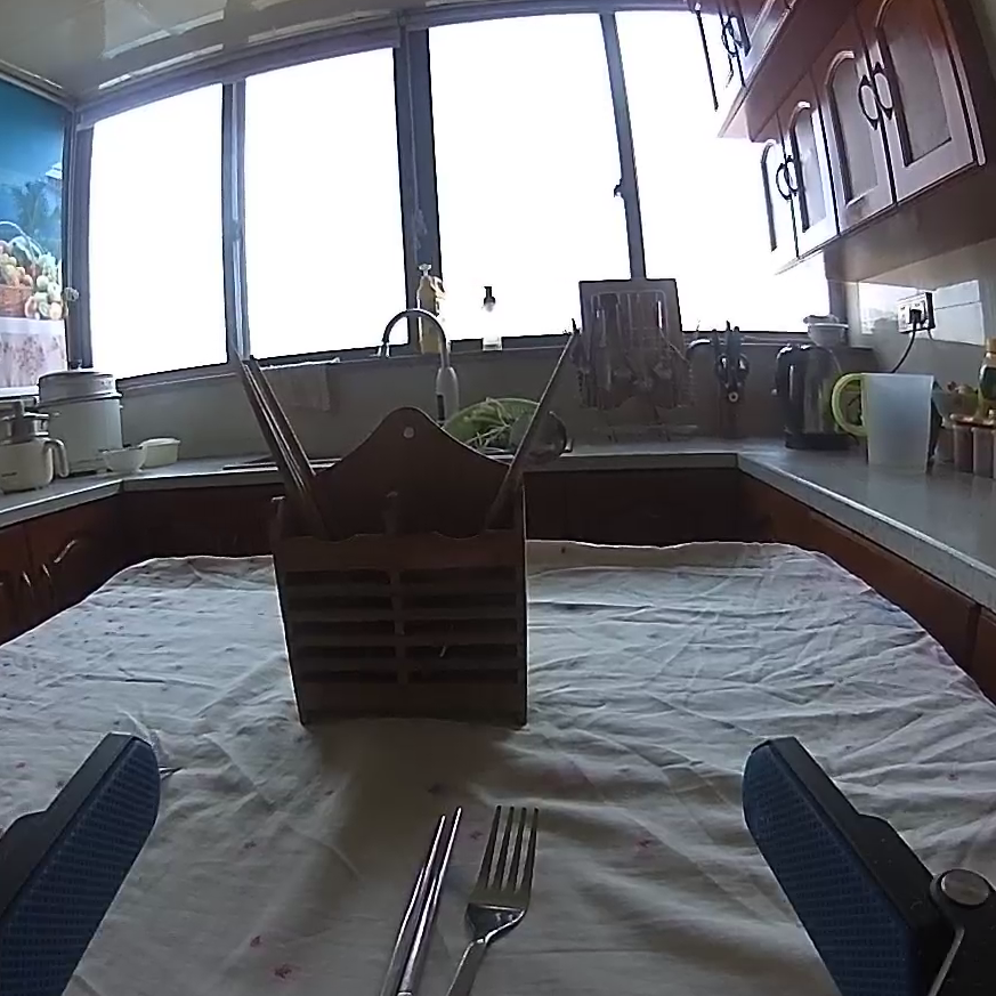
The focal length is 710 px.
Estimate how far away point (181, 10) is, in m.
1.691
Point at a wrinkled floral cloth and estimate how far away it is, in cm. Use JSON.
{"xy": [660, 665], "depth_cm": 46.3}
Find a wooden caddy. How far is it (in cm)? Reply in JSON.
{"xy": [406, 625], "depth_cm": 40.3}
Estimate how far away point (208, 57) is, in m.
2.034
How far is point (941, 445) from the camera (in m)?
1.006
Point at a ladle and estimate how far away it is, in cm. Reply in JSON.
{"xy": [519, 462], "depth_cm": 41.9}
